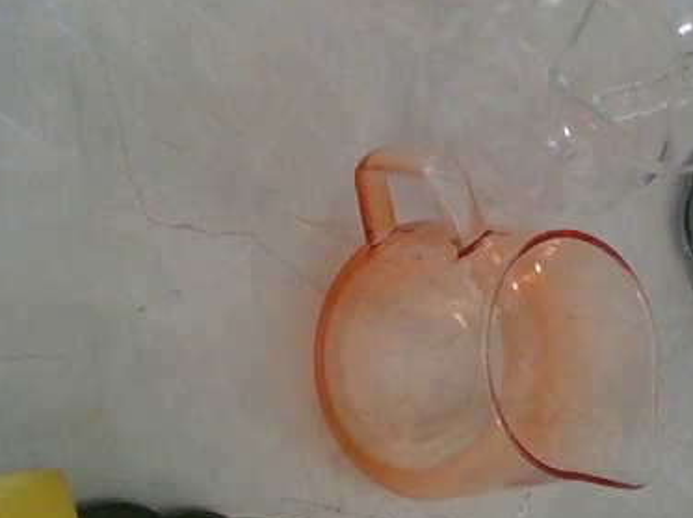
the spot at pixel column 378, row 270 camera range (millimetres) ... 273
greater camera distance (the spot at pixel column 515, row 132, the spot at pixel column 257, row 424) ... spot at pixel column 515, row 132
est. distance the spot at pixel column 194, row 207 to the spot at pixel column 474, row 207 (millimetres) ... 96
the spot at pixel column 90, row 426 z distance from camera (millimetres) ... 230
estimated 3D distance, the spot at pixel column 378, row 270 to the spot at pixel column 515, row 132 (millimetres) ... 108
viewer distance to the spot at pixel column 474, row 207 (millimetres) ... 221
camera-to-spot at pixel column 194, row 207 distance (millimetres) ... 253
